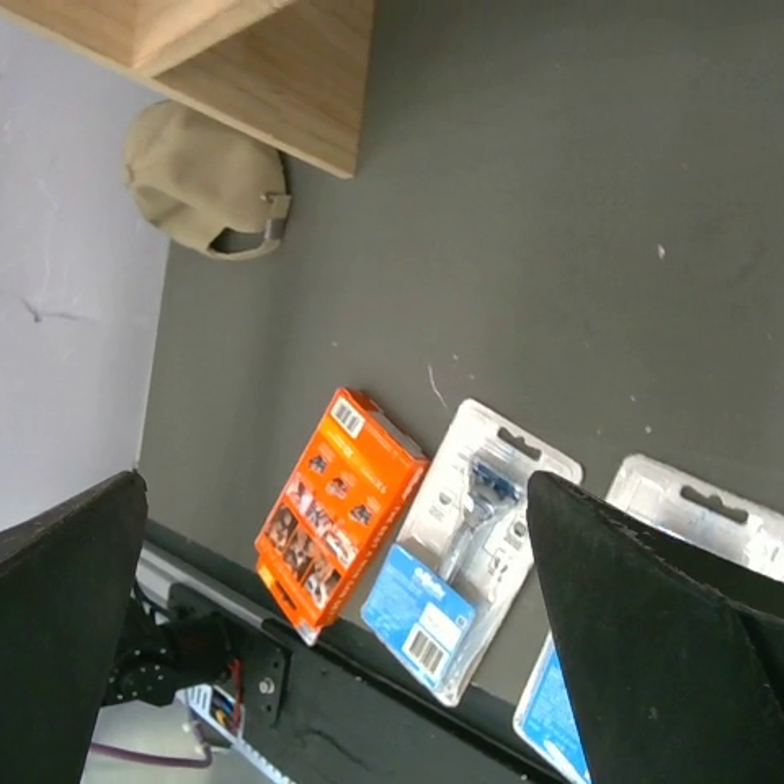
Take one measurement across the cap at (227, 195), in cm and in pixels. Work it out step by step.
True span ≈ 16.7 cm
Endpoints: (125, 147), (284, 223)
Span in the image = sqrt((284 - 125)^2 + (223 - 147)^2) = 176 px
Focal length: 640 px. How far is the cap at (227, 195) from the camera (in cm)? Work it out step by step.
Depth = focal length * true span / span in the image = 640 * 16.7 / 176 = 60.7 cm
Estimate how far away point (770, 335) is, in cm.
33.8
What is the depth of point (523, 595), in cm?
42.3
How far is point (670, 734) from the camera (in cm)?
8.4
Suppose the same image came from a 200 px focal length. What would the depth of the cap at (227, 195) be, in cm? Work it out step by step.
Depth = focal length * true span / span in the image = 200 * 16.7 / 176 = 19.0 cm
